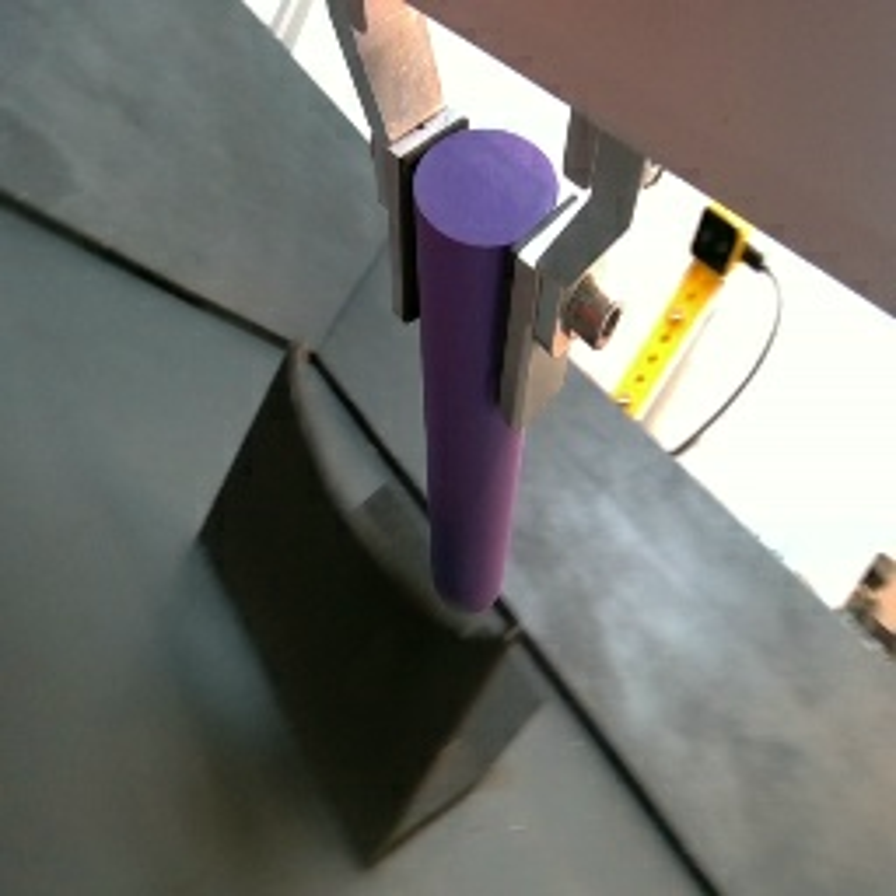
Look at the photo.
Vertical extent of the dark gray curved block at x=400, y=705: 67 mm
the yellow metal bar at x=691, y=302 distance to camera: 539 mm
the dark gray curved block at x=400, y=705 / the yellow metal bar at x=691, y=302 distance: 485 mm
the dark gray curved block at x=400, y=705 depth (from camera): 169 mm
